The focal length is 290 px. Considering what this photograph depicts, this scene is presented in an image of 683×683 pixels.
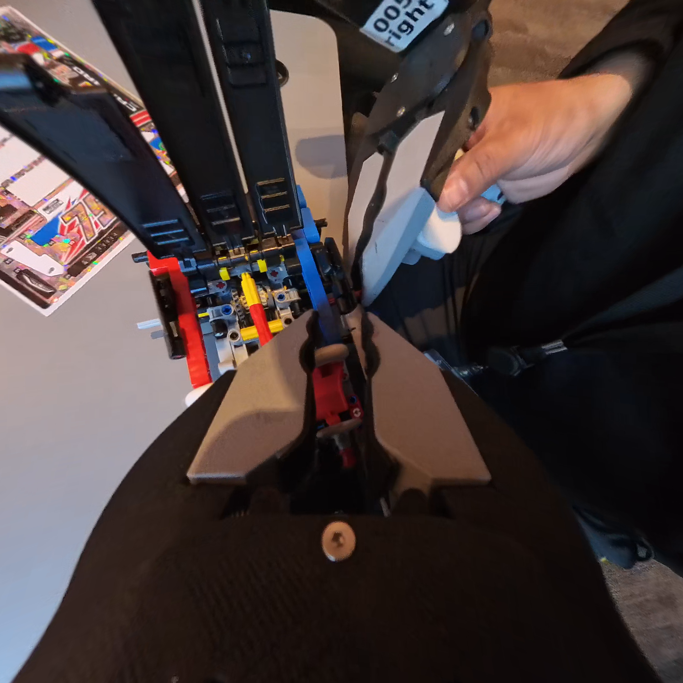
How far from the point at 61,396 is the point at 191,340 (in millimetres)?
98

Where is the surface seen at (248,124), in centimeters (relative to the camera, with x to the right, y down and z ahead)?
(-3.3, -7.8, 10.2)

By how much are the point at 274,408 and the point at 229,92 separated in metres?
0.10

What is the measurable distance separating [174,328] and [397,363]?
0.375ft

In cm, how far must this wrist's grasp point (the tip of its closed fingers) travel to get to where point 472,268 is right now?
23.4

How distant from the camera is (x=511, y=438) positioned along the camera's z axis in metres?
0.07

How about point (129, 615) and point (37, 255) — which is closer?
point (129, 615)

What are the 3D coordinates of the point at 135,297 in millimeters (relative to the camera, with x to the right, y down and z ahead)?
(-135, -29, 188)

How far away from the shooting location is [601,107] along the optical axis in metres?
0.17

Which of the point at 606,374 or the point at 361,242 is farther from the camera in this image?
the point at 606,374

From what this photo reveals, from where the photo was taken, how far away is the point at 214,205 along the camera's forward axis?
0.396 feet

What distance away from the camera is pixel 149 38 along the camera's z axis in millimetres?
75

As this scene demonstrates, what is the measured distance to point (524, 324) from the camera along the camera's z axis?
252 millimetres

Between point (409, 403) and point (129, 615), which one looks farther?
point (409, 403)

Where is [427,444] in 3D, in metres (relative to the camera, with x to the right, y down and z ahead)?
(0.021, 0.026, 0.071)

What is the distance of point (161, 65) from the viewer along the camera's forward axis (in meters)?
0.08

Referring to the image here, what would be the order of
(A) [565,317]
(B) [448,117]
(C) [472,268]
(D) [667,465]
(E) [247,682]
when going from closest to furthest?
(E) [247,682] → (B) [448,117] → (D) [667,465] → (A) [565,317] → (C) [472,268]

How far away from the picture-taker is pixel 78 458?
6.39 inches

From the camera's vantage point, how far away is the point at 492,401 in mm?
294

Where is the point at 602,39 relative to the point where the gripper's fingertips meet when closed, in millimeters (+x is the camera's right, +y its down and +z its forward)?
(163, -173, 26)

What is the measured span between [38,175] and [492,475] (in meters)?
0.31

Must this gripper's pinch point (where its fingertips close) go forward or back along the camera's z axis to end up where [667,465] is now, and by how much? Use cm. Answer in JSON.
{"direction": "forward", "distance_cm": 2.5}

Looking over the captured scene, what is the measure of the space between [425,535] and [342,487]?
9.5 cm

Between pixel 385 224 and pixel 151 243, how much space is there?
110mm

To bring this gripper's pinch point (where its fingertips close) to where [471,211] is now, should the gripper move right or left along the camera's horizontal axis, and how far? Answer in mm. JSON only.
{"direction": "right", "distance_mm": 88}

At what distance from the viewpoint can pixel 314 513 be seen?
133 mm

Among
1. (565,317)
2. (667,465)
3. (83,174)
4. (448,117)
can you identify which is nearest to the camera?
(83,174)
